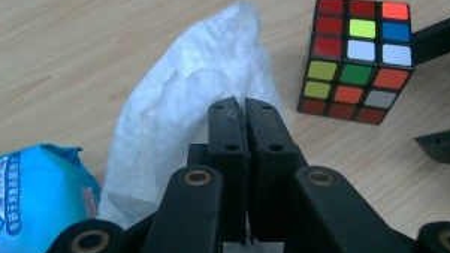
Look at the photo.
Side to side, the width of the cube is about 5.5 centimeters.
